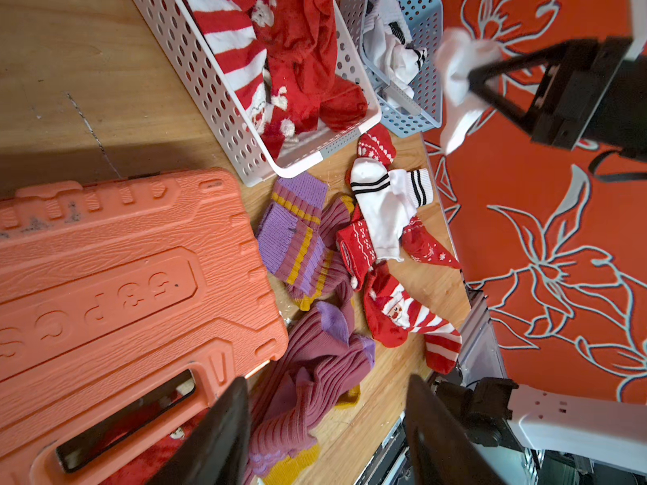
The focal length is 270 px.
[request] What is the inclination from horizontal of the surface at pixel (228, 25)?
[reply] 25 deg
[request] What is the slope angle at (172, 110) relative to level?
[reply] 0 deg
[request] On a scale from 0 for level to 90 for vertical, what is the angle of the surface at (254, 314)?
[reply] 1 deg
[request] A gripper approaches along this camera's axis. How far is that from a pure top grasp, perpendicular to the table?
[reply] 39 deg
